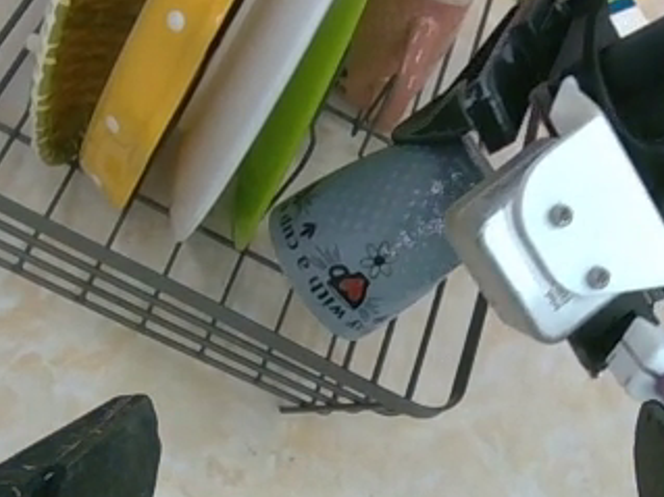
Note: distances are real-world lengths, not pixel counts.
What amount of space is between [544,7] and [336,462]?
0.253 m

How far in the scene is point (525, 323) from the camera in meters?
0.226

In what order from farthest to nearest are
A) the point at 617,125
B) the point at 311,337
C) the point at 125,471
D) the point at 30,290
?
the point at 311,337
the point at 30,290
the point at 617,125
the point at 125,471

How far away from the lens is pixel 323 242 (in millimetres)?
366

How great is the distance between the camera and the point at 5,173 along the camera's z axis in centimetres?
44.5

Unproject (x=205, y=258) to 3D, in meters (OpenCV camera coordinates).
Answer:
(-0.065, 0.006, 0.471)

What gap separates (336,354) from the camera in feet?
1.582

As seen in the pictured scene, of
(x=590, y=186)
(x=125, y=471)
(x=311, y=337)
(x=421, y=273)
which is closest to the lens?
(x=125, y=471)

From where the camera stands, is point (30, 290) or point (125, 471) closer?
point (125, 471)

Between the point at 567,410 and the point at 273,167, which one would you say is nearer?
the point at 273,167

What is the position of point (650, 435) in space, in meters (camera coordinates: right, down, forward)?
(0.050, 0.029, 0.136)

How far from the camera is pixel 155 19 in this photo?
320 mm

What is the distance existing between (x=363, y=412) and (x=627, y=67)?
25.7 cm

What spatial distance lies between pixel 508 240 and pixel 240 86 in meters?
0.148

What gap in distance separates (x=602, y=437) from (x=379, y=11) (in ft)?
0.944

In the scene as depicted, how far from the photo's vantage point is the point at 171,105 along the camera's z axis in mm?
329

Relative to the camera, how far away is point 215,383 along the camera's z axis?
17.68 inches

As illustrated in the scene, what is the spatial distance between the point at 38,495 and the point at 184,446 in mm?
337

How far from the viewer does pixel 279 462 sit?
0.448 meters

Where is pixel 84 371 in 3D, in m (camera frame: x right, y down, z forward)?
(-0.115, 0.058, 0.424)

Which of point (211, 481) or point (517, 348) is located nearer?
point (211, 481)

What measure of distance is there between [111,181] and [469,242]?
0.188 m

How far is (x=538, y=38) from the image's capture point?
0.303m
